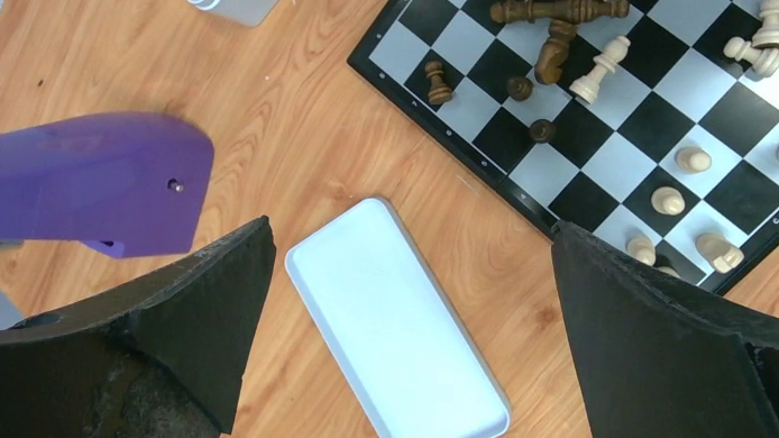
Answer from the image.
Which direction and how far sideways to align the fingertips with the pale pawn at pixel (585, 87), in centimetres? Answer: right by 10.0 centimetres
The white plastic tray at pixel (423, 384), the board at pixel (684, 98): which is nearer to the fingertips? Answer: the board
Compute the depth of the pale pawn at pixel (585, 87) in camera coordinates. Give it in centimetres. Answer: about 28.7 centimetres
